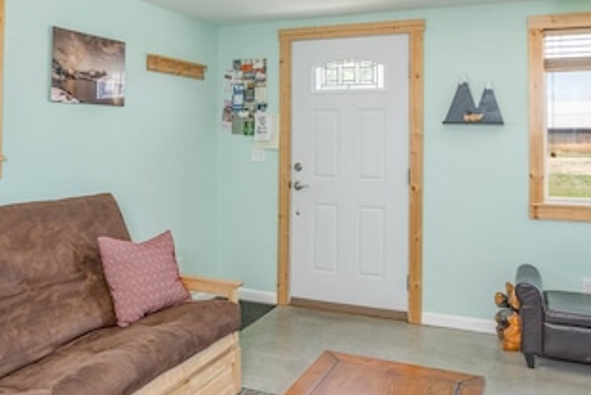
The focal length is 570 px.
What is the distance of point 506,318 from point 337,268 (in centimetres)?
128

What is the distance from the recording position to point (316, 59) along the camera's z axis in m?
4.52

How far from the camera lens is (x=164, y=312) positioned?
117 inches

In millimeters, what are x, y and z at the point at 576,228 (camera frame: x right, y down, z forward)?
(1872, 187, 3993)

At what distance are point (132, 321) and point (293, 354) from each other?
1.24 meters

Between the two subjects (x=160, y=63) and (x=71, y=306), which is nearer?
(x=71, y=306)

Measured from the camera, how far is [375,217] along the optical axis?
177 inches

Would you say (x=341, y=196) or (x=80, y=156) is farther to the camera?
(x=341, y=196)

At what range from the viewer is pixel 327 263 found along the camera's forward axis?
4.67m

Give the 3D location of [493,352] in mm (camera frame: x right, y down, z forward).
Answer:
(1248, 960, 3887)

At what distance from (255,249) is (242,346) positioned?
1.15m

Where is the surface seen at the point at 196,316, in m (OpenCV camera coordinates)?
(-0.49, 0.57, 2.89)

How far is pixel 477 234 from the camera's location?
422cm

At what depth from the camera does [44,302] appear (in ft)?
8.72

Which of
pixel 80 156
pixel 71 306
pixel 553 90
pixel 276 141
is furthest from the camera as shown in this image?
pixel 276 141

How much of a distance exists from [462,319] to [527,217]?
0.87 meters

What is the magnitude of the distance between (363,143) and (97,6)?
219 centimetres

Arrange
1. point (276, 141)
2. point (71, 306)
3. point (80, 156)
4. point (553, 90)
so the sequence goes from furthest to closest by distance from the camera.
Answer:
point (276, 141) → point (553, 90) → point (80, 156) → point (71, 306)

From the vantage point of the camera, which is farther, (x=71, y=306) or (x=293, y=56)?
(x=293, y=56)

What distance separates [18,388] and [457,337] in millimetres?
2933

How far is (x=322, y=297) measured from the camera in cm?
473

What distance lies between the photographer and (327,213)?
4630 mm

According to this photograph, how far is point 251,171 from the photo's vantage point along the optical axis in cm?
481
